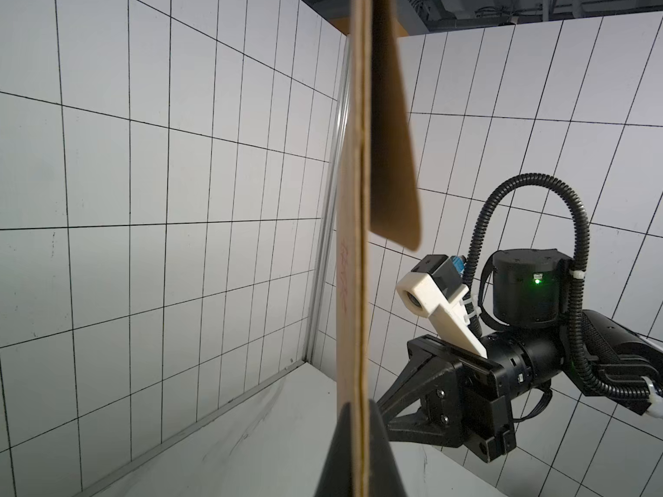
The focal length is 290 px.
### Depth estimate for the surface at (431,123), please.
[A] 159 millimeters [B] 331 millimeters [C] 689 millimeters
[C] 689 millimeters

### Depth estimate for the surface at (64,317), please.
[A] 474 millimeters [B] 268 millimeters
[A] 474 millimeters

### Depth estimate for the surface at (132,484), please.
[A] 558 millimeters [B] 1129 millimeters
[A] 558 millimeters

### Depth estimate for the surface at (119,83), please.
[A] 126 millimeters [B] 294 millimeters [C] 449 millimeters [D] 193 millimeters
[C] 449 millimeters

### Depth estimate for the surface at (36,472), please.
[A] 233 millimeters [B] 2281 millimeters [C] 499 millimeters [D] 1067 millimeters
[C] 499 millimeters

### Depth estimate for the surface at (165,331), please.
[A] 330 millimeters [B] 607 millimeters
[B] 607 millimeters

